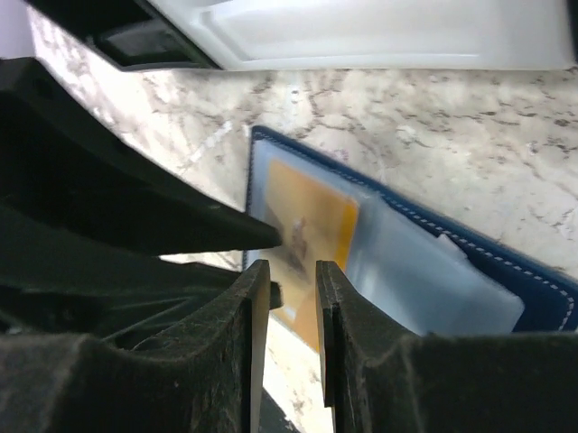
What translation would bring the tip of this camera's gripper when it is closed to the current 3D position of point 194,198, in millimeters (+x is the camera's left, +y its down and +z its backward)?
(42, -27, -20)

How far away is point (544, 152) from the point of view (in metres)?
0.105

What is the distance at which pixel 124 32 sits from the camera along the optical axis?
7.75 inches

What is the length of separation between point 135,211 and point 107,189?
0.015m

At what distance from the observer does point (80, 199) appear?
0.164 meters

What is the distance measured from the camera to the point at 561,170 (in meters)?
0.103

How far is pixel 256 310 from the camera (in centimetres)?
10.5

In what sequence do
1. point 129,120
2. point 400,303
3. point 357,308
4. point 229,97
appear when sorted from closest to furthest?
point 357,308 < point 400,303 < point 229,97 < point 129,120

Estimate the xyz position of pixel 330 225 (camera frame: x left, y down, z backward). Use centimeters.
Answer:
(-1.8, 0.4, -16.5)

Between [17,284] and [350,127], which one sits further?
[350,127]

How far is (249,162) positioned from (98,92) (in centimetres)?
25.4

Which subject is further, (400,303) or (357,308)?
(400,303)

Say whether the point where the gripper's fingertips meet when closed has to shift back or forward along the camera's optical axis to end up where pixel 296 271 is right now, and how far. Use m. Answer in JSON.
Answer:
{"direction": "forward", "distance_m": 0.042}

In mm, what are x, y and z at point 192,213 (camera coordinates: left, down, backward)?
(41, -1, -170)

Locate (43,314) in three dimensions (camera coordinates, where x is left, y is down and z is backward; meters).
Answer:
(0.083, 0.033, -0.136)

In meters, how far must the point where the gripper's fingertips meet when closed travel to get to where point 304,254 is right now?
0.034

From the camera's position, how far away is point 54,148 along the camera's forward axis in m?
0.144

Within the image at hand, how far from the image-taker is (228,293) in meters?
0.108

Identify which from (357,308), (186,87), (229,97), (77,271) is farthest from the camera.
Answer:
(186,87)

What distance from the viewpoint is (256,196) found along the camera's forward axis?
0.666 feet

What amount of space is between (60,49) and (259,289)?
46.6cm

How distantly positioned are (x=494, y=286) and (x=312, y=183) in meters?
0.081

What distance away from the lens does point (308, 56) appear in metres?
0.117

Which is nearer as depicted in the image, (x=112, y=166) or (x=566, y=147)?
(x=566, y=147)

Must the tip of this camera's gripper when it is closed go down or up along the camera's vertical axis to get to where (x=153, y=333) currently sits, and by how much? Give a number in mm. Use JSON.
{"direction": "down", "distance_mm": 29}

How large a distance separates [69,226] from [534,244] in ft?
0.559

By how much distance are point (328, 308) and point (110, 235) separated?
0.412ft
